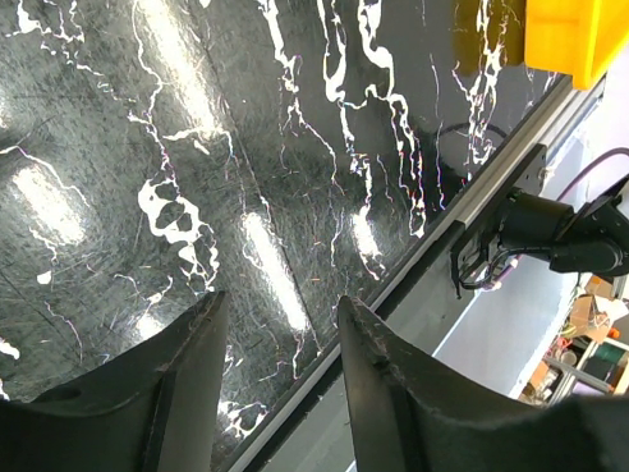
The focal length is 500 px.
Find the distance between the spot at pixel (512, 87) and the camera. Give it in cm. A rough figure will do. Say it as you would aloud. -> Forty-eight centimetres.
In this picture, how far from the camera is the spot at pixel (478, 322), in cm? A rough figure will do. Say it as you would aloud. -> Sixty-three centimetres.
Could you check which is nearer to the camera, the spot at pixel (223, 440) or the spot at pixel (290, 67)? -> The spot at pixel (290, 67).
Distance, the spot at pixel (512, 87) to the spot at pixel (416, 282), in cm? A rough figure will do. Say it as you would aloud. -> Twenty-one centimetres.
Camera-to-spot at pixel (416, 282) range, in cm? A rough figure will do. Say it as you would aloud. -> Forty-six centimetres.
How far are the spot at pixel (569, 206) and the spot at pixel (223, 440) from each other, in cm? A rough figure will do. Say it as you would aloud. -> Forty centimetres.
